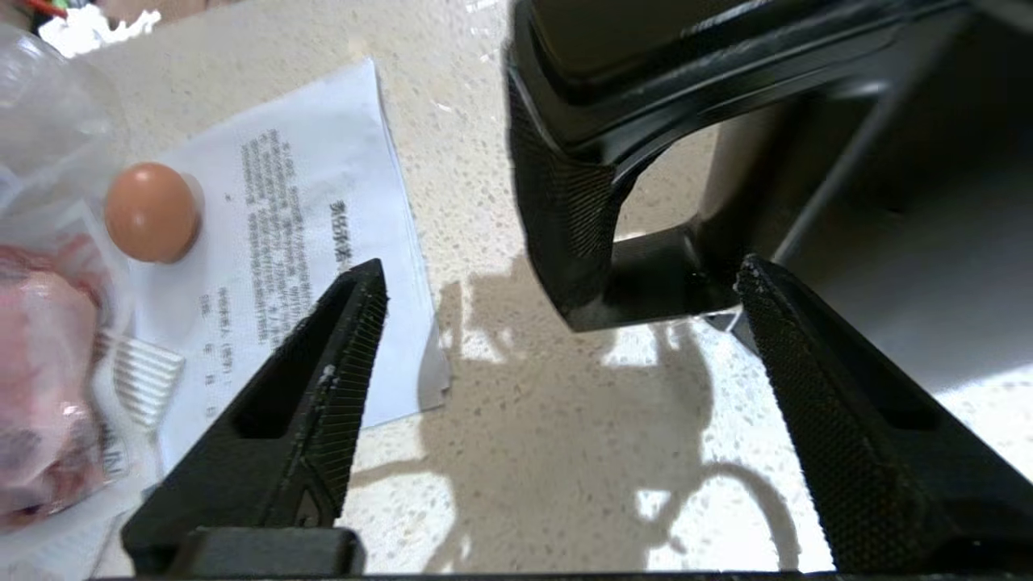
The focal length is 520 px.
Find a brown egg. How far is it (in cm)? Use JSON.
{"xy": [151, 211], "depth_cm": 29.4}
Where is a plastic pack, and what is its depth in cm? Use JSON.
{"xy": [40, 364], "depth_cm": 27.7}
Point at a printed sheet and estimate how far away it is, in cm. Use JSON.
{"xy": [307, 226], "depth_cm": 30.2}
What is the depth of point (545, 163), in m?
0.101
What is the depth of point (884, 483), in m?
0.074
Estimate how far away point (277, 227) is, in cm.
30.7
